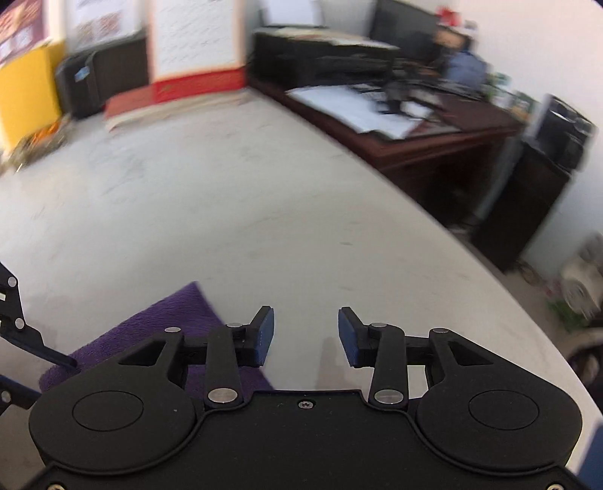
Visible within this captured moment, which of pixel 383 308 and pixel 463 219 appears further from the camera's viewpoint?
pixel 463 219

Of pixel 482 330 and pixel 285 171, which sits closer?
pixel 482 330

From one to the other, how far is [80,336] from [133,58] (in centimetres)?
57.9

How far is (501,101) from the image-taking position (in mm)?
1034

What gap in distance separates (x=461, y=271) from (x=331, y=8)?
1124mm

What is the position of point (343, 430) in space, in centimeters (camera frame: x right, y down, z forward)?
(0.8, 3.7, 4.8)

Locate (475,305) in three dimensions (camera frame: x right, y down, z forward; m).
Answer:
(0.154, 0.054, 0.218)

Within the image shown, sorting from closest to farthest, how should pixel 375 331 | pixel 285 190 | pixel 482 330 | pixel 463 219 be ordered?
1. pixel 375 331
2. pixel 482 330
3. pixel 285 190
4. pixel 463 219

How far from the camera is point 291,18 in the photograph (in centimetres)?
71.0

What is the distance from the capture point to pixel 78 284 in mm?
191

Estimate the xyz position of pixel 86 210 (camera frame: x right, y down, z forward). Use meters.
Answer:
(-0.255, -0.042, 0.256)

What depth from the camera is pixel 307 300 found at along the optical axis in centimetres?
21.1

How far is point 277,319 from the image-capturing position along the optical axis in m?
0.197

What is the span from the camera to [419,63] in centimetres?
109.6

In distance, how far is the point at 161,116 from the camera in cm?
41.6

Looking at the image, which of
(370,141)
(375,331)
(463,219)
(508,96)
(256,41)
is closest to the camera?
(375,331)

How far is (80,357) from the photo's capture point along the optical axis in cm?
14.7

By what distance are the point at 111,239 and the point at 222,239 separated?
0.117 m

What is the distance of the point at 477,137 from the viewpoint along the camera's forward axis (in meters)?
0.662

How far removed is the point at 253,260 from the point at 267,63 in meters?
0.669

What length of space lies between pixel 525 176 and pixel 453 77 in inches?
24.01

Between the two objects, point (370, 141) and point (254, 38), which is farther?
point (254, 38)

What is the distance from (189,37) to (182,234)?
37.7cm
